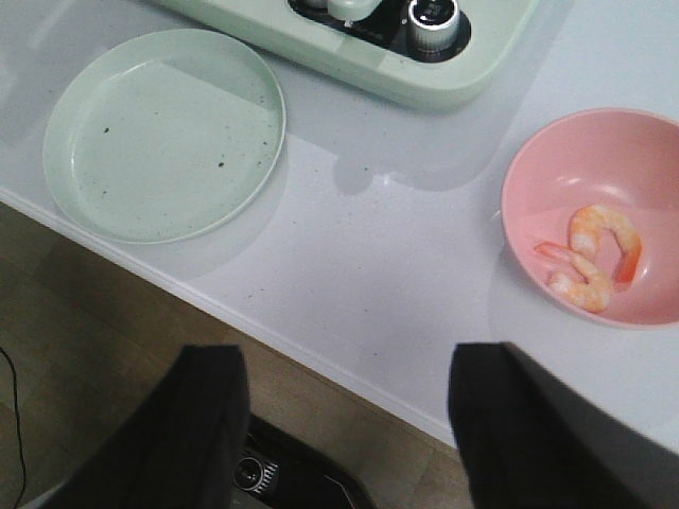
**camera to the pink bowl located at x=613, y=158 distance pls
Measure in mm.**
335

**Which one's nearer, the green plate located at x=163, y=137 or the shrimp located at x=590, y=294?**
shrimp

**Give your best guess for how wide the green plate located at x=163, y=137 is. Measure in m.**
0.184

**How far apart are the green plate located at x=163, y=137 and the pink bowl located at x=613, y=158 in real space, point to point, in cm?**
32.0

